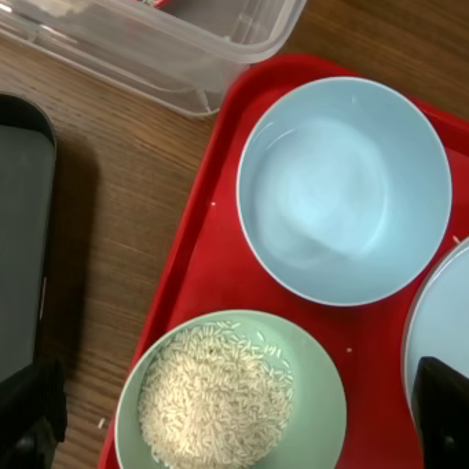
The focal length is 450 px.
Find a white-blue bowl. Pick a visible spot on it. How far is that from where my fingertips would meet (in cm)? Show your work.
Where the fingertips would meet: pixel (238, 381), depth: about 9.5 cm
White-blue bowl: pixel (344, 187), depth: about 27.9 cm
Forward = object depth - fingertip depth = 27.9 - 9.5 = 18.4 cm
Right of the fingertips: about 6.4 cm
Down from the fingertips: about -5.6 cm
Straight-line distance = sqrt(forward^2 + right^2 + down^2) = sqrt(18.4^2 + 6.4^2 + (-5.6)^2) = 20.3 cm
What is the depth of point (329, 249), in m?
0.28
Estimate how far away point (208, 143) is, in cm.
25.4
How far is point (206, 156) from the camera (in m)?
0.25
